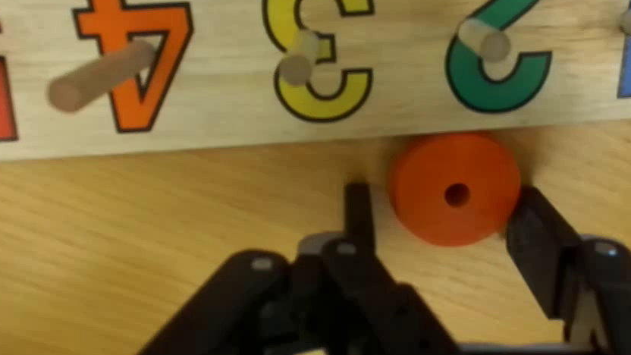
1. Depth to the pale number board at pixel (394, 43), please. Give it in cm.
From the viewpoint of this photo, the pale number board at pixel (394, 43) is 13.5 cm away.
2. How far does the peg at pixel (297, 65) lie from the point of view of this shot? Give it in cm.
The peg at pixel (297, 65) sits 10.8 cm from the camera.
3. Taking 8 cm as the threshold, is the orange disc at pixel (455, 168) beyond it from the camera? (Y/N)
Y.
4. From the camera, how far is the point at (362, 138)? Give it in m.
Measured from the camera, the point at (362, 138) is 0.159 m away.
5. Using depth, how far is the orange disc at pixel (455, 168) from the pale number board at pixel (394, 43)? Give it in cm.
The segment joining the orange disc at pixel (455, 168) and the pale number board at pixel (394, 43) has a length of 3.9 cm.
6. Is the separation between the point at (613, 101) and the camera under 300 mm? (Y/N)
Y.
